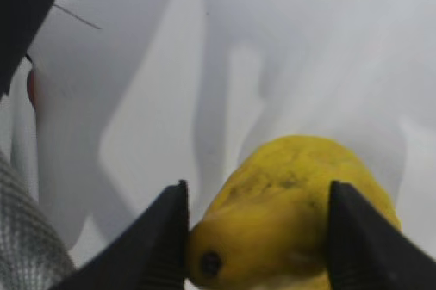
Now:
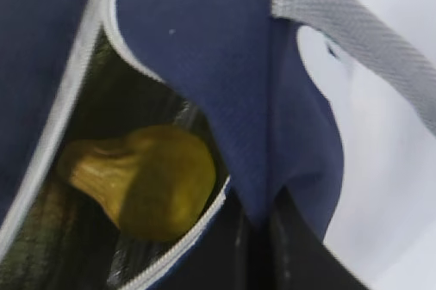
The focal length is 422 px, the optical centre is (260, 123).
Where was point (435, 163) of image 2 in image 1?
out of view
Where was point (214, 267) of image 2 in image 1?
on the gripper
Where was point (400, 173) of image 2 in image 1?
out of view
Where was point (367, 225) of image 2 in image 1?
out of view
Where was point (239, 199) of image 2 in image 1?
on the gripper
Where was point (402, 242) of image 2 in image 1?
out of view
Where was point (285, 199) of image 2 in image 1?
on the gripper
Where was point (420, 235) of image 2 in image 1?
out of view
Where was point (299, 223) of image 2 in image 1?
on the gripper
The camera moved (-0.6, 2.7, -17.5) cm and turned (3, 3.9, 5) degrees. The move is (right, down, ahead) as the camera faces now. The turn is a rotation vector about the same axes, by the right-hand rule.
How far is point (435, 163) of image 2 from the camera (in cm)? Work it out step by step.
Same point in image 1: out of view, so can't triangulate
Estimated depth ≈ 34.3 cm
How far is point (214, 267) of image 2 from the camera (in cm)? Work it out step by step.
Same point in image 1: it moves with the camera, so can't triangulate
Estimated depth ≈ 7.8 cm
